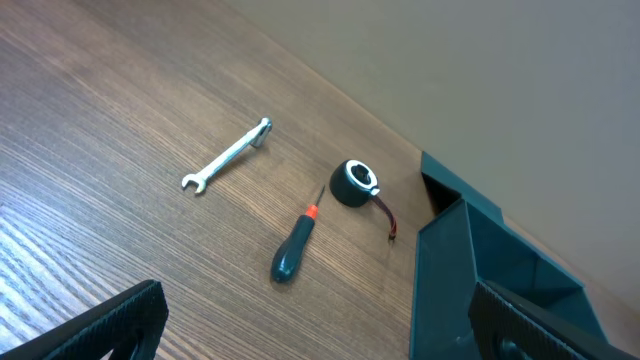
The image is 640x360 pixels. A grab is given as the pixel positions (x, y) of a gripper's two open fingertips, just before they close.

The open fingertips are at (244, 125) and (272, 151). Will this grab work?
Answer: Yes

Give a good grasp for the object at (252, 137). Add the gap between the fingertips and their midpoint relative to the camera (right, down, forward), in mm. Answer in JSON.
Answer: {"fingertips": [[215, 148], [240, 168]], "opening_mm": 33, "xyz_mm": [-94, -22, 330]}

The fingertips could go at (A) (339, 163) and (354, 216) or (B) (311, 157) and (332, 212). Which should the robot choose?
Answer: A

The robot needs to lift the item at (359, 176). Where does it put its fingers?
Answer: [[326, 168], [372, 209]]

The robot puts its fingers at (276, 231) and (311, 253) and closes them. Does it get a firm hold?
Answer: Yes

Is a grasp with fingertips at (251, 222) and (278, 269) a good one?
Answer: No

